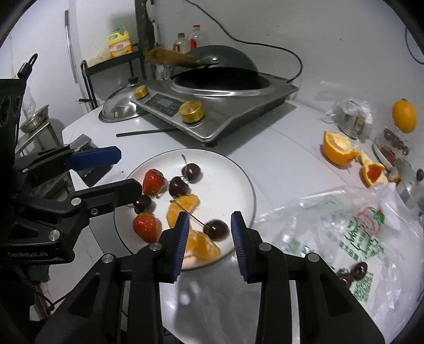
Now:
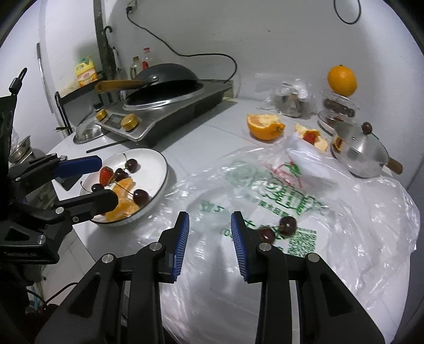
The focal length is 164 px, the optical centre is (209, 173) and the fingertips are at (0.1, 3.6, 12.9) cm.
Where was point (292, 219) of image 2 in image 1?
[365, 265]
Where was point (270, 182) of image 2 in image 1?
[348, 220]
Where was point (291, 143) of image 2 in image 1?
[385, 193]
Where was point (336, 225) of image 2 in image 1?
[388, 270]
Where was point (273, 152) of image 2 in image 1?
[366, 197]
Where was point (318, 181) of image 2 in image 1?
[389, 230]
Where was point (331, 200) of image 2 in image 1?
[391, 247]
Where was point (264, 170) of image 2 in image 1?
[347, 208]
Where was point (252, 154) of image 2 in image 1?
[347, 195]
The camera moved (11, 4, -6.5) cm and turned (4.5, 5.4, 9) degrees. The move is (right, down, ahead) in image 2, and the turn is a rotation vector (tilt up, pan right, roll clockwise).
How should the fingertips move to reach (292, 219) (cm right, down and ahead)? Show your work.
Same point in image 1: (365, 265)
Lens distortion: too large to triangulate
Depth ≈ 18.9 cm
Right of the camera ≈ 10.9 cm
Down from the camera ≈ 6.2 cm
Offset = (right, down, depth) − fingertips = (10.9, 6.2, 18.9) − (0.1, 3.6, 12.9) = (10.8, 2.6, 6.0) cm
Between the fingers? no
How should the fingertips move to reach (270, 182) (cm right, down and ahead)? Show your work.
Same point in image 1: (348, 220)
Lens distortion: too large to triangulate
Depth ≈ 26.0 cm
Right of the camera ≈ 10.2 cm
Down from the camera ≈ 1.6 cm
Offset = (right, down, depth) − fingertips = (10.2, 1.6, 26.0) − (0.1, 3.6, 12.9) = (10.1, -2.0, 13.1) cm
Between the fingers? no
